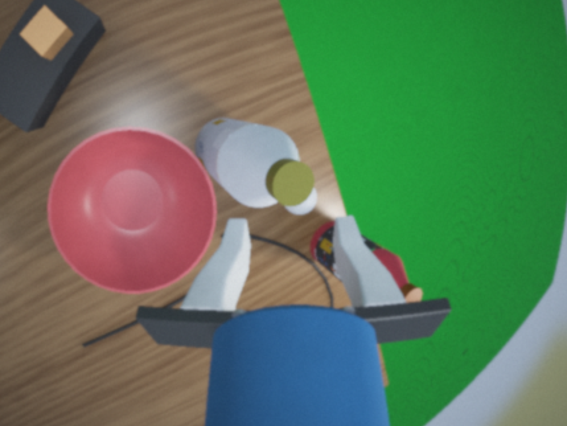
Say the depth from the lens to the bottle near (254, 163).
0.225 m
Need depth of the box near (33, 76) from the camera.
0.206 m
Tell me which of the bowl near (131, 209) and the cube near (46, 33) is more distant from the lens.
the bowl
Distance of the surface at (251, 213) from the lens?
0.407 m
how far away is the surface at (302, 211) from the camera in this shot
0.391 m
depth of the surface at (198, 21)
0.305 m
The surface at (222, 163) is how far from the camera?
0.243 m
